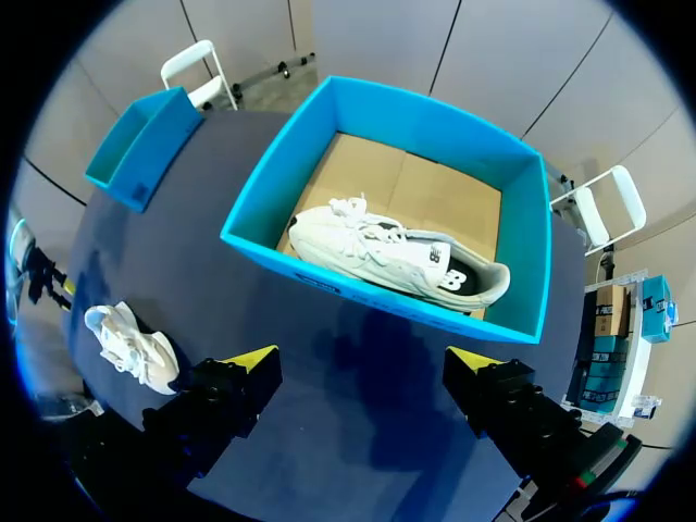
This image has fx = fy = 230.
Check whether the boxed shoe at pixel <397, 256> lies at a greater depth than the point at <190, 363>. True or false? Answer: false
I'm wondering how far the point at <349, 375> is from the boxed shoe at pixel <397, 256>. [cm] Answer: Roughly 19.2 cm in a straight line.
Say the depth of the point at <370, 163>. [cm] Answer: It's 38.4 cm away.
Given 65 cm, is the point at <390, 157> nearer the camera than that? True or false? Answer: true
